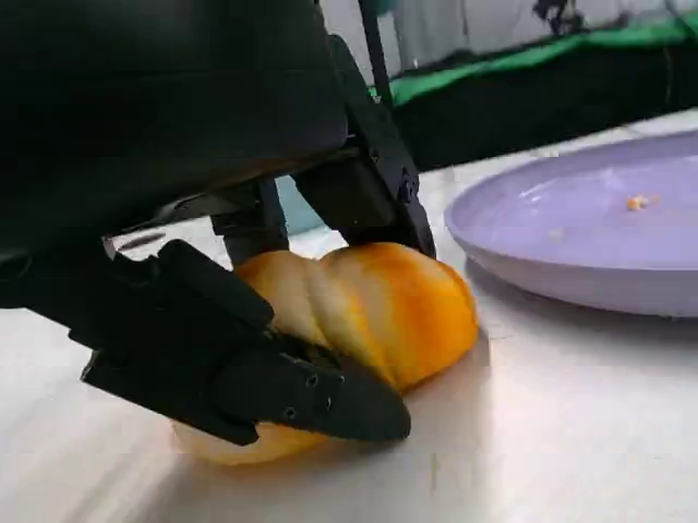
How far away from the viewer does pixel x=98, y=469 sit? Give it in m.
0.142 m
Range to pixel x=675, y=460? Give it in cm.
9.3 cm
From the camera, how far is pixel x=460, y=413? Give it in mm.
123 mm
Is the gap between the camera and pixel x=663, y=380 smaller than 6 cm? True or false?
false
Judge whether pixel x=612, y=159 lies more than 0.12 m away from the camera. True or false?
true
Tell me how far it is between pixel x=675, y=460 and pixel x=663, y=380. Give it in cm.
2.7 cm
